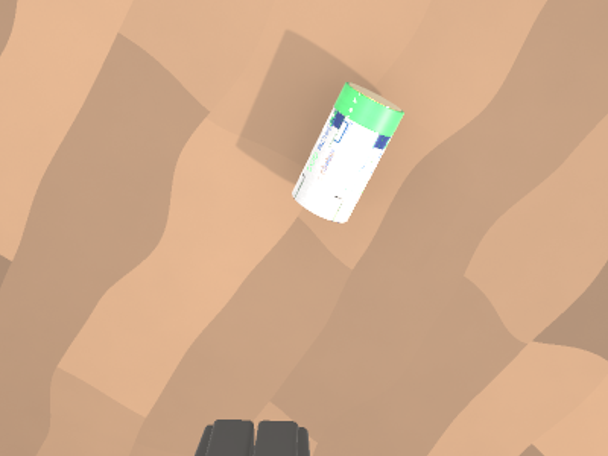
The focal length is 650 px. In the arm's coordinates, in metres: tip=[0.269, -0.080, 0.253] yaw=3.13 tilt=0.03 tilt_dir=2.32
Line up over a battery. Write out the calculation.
Battery: pixel (347, 152)
Spot straight below the gripper: (287, 178)
Error right in the picture ≈ 0.024 m
Error up in the picture ≈ 0.018 m
Picture right, in the arm's axes = (cos(yaw), sin(yaw)) = (cos(3.13), sin(3.13)) = (-1.000, 0.012)
Picture up, in the arm's axes = (-sin(yaw), cos(yaw)) = (-0.012, -1.000)
Move = error right × picture right + error up × picture up = 0.024 × (-1.000, 0.012) + 0.018 × (-0.012, -1.000) = (-0.024, -0.018) m
Goal = tip + move = (0.269, -0.080) + (-0.024, -0.018) = (0.245, -0.098) m
Distance to move = √((-0.024)² + (-0.018)²) = 0.030 m
Already lined up (within 0.02 m)? 0.030 ≥ 0.02, so no
